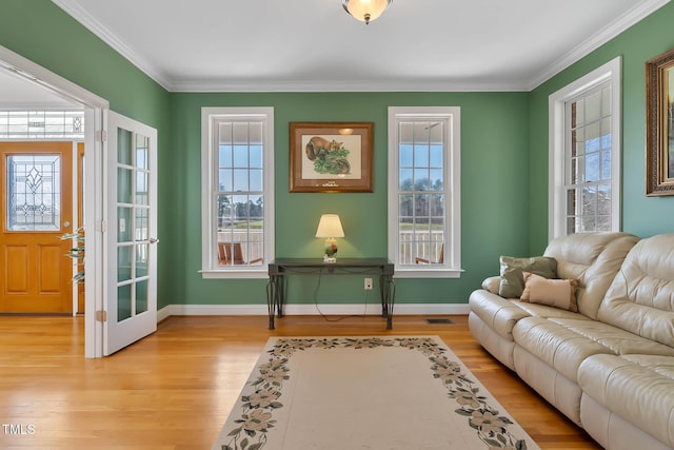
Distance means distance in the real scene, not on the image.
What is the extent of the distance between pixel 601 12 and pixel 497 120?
164cm

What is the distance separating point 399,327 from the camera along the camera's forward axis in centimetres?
409

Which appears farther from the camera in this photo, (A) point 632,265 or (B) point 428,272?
(B) point 428,272

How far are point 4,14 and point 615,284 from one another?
4.30 m

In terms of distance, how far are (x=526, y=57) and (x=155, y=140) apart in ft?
12.8

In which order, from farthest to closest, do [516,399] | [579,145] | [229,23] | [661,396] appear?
[579,145] > [229,23] > [516,399] > [661,396]

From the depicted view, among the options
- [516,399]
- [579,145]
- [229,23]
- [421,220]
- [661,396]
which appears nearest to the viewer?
[661,396]

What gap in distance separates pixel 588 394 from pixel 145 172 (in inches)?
157

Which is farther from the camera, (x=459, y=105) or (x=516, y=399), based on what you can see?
(x=459, y=105)

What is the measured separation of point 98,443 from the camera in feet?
6.58

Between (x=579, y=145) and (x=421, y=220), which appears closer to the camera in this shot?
(x=579, y=145)

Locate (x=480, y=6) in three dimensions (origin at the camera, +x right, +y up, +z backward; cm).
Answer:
(110, 167, -291)

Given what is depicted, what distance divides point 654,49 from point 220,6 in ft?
10.7

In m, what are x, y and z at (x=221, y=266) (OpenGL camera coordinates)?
(-1.41, -0.50, -4.66)

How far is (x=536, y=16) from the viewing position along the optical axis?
3041 mm

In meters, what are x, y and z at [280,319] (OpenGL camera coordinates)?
(-0.65, -1.09, -4.37)

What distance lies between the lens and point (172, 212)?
15.0 feet

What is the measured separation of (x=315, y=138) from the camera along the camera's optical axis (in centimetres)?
454

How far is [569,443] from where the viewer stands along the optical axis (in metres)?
1.99

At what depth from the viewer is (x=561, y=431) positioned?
2.10 metres

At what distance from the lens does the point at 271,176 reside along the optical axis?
14.8 feet

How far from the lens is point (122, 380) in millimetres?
2779

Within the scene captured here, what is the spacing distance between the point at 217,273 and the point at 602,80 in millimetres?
4421
